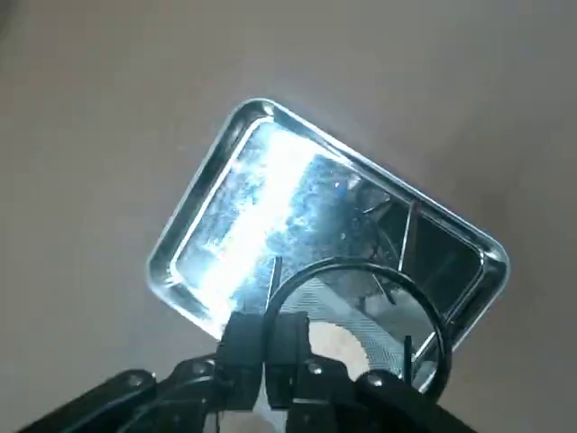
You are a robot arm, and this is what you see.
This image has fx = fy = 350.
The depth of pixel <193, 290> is 13.3 inches.
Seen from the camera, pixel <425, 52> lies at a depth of 11.2 inches.
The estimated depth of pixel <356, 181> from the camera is 11.9 inches.
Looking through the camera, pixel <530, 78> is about 10.8 inches away.
